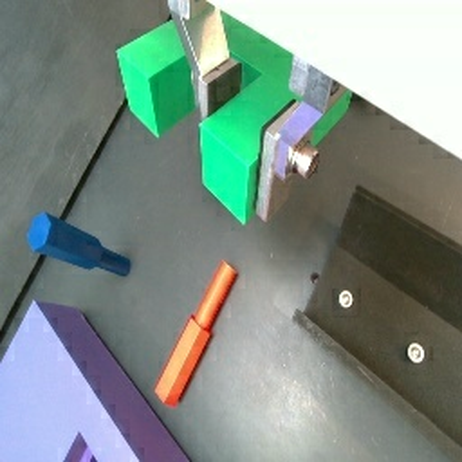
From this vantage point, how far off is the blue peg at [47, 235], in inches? 7.9 inches
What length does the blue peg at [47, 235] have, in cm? 9.3 centimeters
